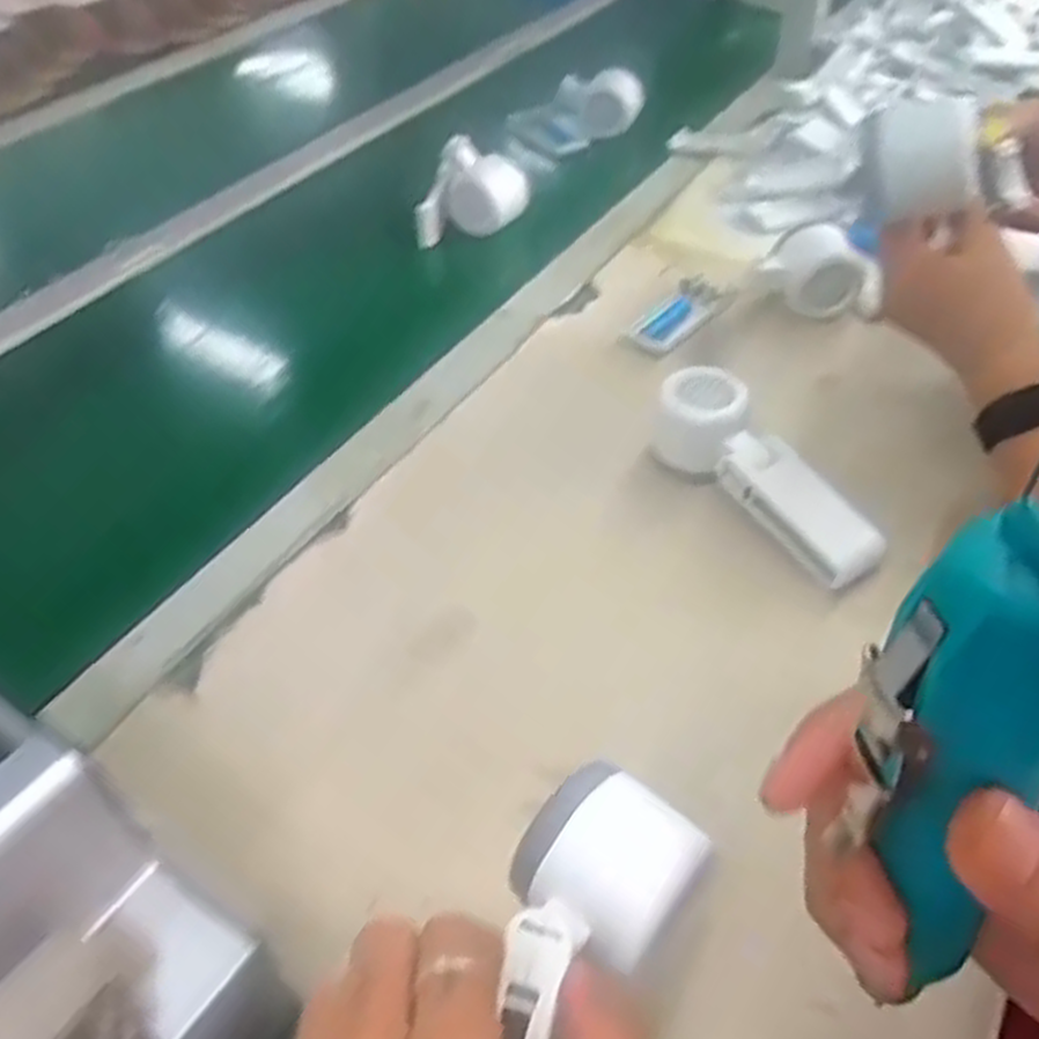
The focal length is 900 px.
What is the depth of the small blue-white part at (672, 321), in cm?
68.6
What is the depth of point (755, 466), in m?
0.508
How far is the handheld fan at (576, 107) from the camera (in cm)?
96.9
